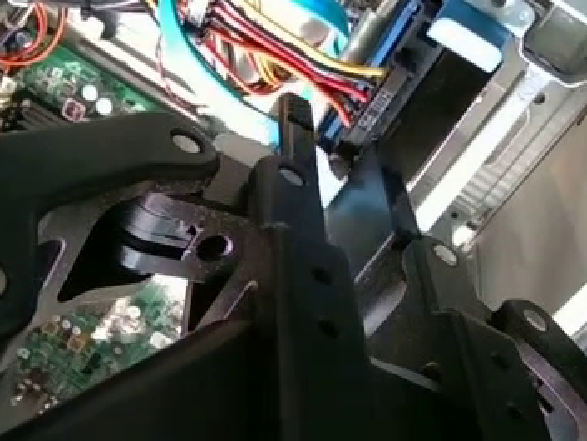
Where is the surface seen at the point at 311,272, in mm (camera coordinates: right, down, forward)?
(3, 7, 94)

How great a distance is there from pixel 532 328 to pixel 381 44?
0.074 m

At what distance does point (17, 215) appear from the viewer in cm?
8.0

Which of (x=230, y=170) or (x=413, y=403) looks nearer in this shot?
(x=413, y=403)

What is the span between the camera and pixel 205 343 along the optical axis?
0.272 ft

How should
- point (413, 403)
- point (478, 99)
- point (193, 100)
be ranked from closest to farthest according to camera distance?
point (413, 403) < point (478, 99) < point (193, 100)

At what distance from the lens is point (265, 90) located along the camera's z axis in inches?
10.54

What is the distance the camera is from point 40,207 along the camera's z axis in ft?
0.274

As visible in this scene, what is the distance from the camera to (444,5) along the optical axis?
0.465ft

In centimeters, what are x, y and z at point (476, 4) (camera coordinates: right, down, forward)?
(3.9, -4.6, 14.0)

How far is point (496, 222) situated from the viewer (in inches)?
12.37

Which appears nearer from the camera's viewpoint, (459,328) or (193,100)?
(459,328)

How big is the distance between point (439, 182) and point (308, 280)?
0.083m

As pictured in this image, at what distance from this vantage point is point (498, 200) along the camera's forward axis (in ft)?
1.050

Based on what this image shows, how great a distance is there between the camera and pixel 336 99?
15.7 cm

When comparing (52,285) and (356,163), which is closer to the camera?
(52,285)

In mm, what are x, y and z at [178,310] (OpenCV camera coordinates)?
(-65, 51, 375)

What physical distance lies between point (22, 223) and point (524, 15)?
0.110 metres

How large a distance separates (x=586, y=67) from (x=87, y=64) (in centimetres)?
24.4

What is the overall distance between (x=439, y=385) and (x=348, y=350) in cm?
2.0

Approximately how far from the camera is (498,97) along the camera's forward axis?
0.510 feet

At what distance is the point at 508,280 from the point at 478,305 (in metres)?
0.154

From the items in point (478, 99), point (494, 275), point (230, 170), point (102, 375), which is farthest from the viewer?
point (102, 375)
